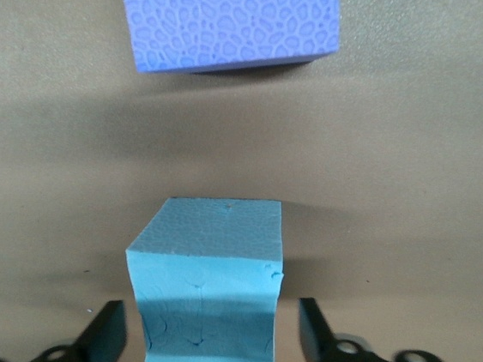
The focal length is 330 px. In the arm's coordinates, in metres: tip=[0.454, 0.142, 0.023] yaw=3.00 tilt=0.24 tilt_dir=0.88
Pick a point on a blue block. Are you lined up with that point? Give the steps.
Blue block: pixel (208, 284)
Spot straight below the gripper: (213, 321)
Gap right in the picture ≈ 0.005 m
Gap up in the picture ≈ 0.039 m
Picture right, in the arm's axes = (cos(yaw), sin(yaw)) = (cos(3.00), sin(3.00)) = (-0.990, 0.141)
Picture up, in the arm's axes = (-sin(yaw), cos(yaw)) = (-0.141, -0.990)
Move = gap right * picture right + gap up * picture up = 0.005 * (-0.990, 0.141) + 0.039 * (-0.141, -0.990) = (-0.010, -0.038) m
Goal = tip + move = (0.454, 0.142) + (-0.010, -0.038) = (0.444, 0.104) m
Length of the move = sqrt((-0.010)^2 + (-0.038)^2) = 0.039 m
Lined up (within 0.02 m)? 0.039 >= 0.02, so no
